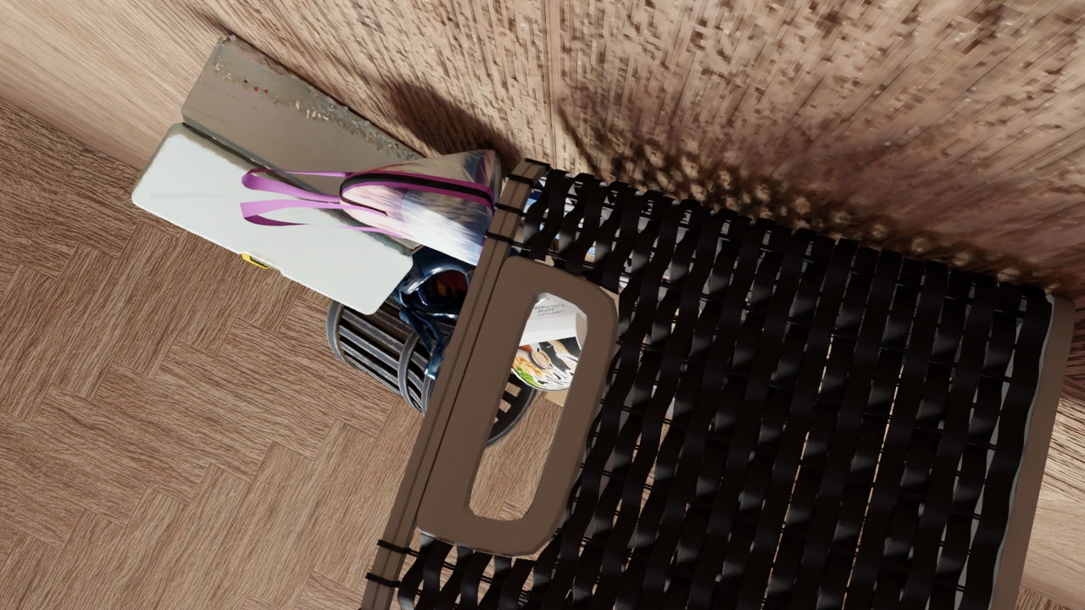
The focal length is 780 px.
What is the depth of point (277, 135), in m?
0.547
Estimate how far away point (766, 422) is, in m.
0.843
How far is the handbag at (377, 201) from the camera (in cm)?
51.9
